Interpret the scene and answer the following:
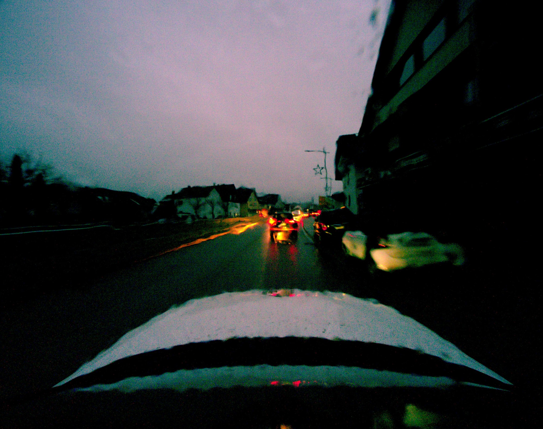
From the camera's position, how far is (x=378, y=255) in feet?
13.6

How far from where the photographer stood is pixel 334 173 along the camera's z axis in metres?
34.3

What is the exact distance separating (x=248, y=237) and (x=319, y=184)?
2514 cm

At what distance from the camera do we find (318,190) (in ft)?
117

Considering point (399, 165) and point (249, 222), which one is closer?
point (399, 165)

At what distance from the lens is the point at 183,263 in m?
6.45

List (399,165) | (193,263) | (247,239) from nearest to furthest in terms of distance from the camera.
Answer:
(193,263), (399,165), (247,239)

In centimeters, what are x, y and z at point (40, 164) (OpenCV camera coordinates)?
(-2612, -540, 2256)

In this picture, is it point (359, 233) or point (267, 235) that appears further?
point (267, 235)

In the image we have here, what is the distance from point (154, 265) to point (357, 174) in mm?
20588

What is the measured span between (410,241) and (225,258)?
5430 millimetres

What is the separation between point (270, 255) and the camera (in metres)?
7.52

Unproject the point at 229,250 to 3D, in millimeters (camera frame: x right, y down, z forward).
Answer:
(-1933, 1560, 8540)

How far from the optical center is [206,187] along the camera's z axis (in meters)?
58.7

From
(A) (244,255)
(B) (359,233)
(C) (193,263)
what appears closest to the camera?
(B) (359,233)

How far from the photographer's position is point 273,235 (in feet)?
41.6

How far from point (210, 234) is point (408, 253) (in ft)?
42.9

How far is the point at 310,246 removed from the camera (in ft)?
30.4

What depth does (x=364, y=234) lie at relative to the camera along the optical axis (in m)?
4.70

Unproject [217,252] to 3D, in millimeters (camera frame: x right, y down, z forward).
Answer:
(-2359, 1589, 8285)

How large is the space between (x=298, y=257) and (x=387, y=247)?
3.48 meters

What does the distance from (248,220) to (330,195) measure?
50.7 feet

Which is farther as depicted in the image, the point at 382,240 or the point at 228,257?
the point at 228,257
